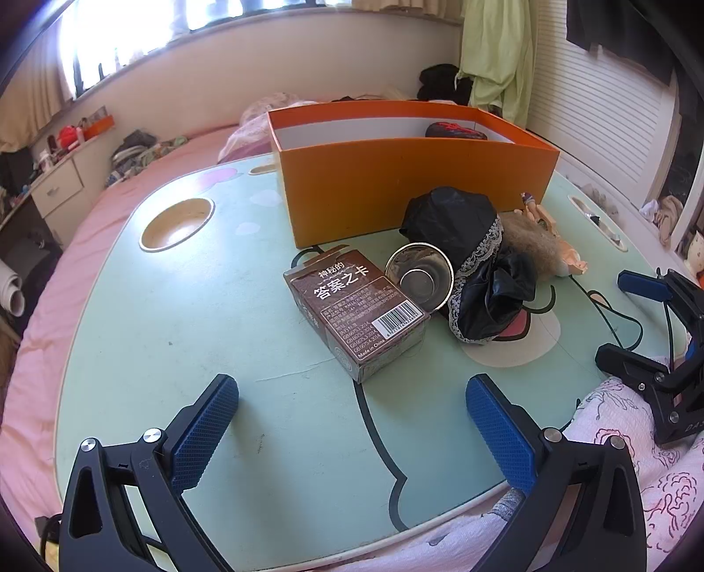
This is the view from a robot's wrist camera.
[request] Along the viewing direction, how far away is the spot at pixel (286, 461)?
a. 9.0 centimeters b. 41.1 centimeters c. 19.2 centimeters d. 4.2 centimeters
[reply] a
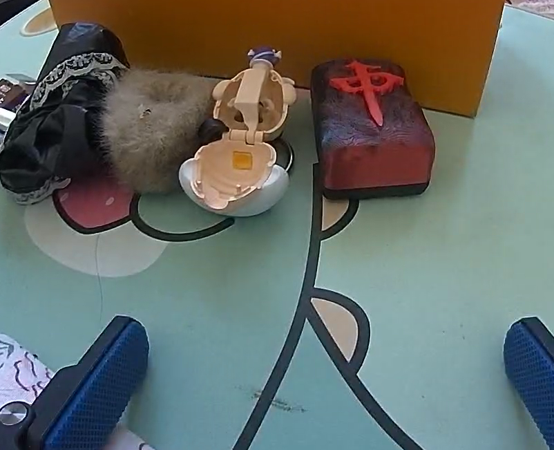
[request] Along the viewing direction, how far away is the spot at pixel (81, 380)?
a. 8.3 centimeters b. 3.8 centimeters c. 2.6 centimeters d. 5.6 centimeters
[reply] a
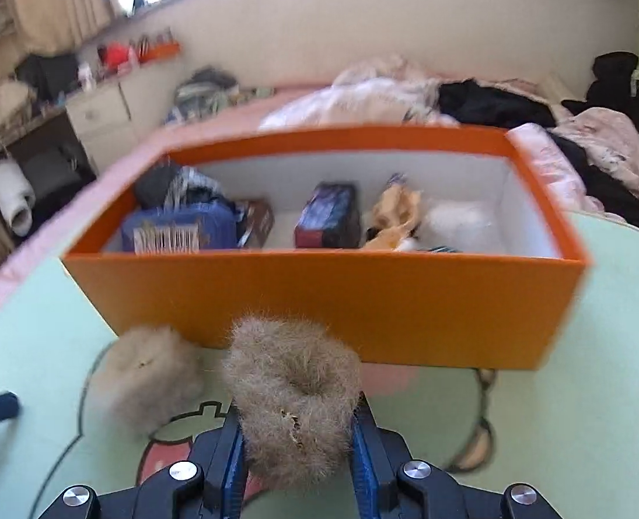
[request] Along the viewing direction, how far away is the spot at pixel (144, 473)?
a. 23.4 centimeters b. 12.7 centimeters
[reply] b
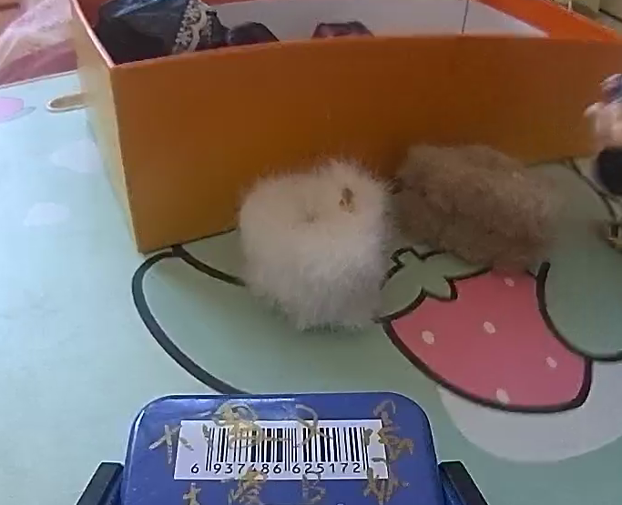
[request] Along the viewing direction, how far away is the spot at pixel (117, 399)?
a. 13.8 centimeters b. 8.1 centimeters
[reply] a
